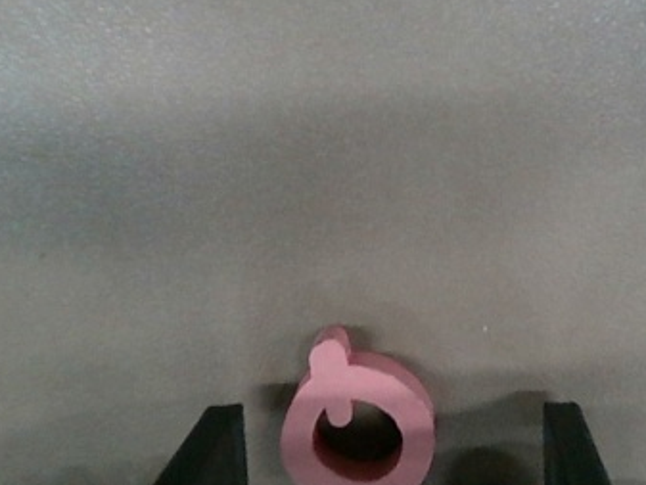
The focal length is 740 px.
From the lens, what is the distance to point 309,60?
0.494 feet

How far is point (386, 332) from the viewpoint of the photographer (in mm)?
161

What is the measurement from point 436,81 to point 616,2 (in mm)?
39

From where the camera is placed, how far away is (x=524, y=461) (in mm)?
162

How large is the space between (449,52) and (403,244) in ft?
0.134

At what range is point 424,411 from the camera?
15.7cm

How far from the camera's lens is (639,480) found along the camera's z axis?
0.520 ft

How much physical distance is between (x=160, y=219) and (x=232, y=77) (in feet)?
0.112

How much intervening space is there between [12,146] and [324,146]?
67 millimetres

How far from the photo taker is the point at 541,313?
154 millimetres

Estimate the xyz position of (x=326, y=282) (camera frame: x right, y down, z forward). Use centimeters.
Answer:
(0.1, 0.8, 16.1)

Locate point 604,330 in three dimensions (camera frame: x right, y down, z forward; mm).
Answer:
(59, 19, 152)

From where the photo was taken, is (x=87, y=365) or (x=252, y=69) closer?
(x=252, y=69)

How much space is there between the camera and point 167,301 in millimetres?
168

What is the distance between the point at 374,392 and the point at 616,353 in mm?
52

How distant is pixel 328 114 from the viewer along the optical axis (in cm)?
15.2

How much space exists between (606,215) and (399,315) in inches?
1.90

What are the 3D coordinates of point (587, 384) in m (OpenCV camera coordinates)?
(0.057, 0.031, 0.156)

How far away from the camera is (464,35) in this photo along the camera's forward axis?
5.66 inches
